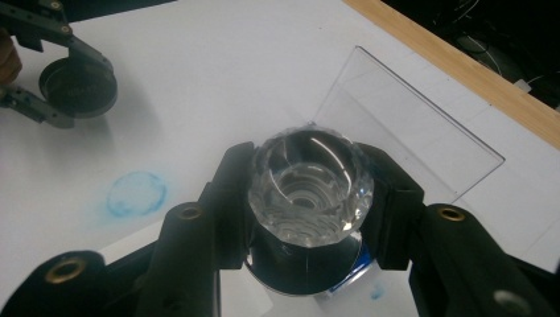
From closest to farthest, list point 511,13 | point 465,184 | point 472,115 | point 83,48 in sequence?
point 465,184 → point 83,48 → point 472,115 → point 511,13

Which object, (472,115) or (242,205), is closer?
(242,205)

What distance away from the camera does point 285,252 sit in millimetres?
89

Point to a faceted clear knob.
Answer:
(311, 189)

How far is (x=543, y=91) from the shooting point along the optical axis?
141.9 centimetres

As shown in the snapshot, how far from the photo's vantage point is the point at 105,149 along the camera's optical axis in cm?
27.1

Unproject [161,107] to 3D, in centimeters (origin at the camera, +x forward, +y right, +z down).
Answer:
(30.7, -12.6, -5.4)

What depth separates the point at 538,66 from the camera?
141.5 centimetres

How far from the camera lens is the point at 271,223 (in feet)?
0.27

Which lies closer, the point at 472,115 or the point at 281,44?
the point at 472,115

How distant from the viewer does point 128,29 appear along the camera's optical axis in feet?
1.26

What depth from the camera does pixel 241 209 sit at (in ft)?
0.26

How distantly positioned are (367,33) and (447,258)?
0.42 metres

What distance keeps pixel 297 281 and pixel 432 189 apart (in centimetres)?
22.6

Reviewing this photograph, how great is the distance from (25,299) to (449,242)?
0.268ft

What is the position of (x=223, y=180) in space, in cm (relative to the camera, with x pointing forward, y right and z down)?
(8.3, -1.6, 0.6)

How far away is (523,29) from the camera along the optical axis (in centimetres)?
144.9

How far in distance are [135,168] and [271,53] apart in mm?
221
